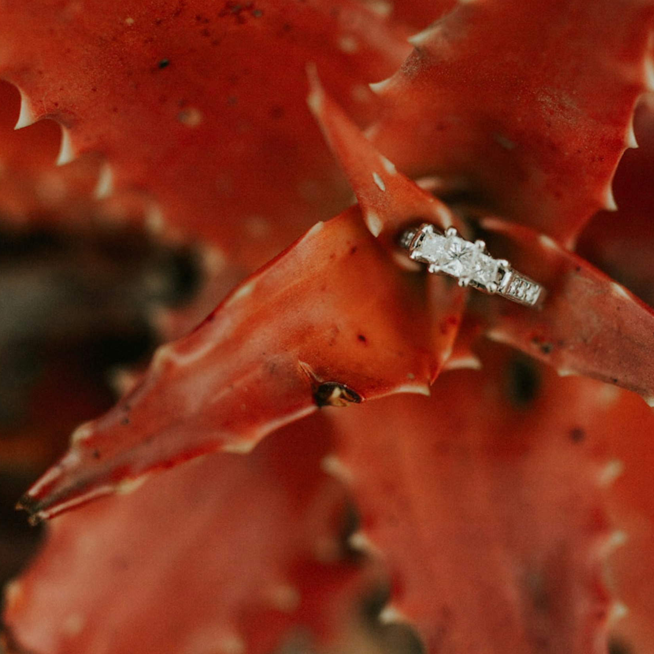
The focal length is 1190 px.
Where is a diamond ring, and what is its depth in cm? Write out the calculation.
Pixel: (468, 263)
Endpoints: (403, 233), (541, 299)
Size in pixels = √((541 − 403)² + (299 − 233)²) = 153 px
Real size ≈ 1.9 cm
Depth = focal length × real size / size in pixels = 1190 × 1.9 / 153 = 14.8 cm
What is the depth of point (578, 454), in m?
0.172
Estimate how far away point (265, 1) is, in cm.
15.4
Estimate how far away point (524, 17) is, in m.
0.140
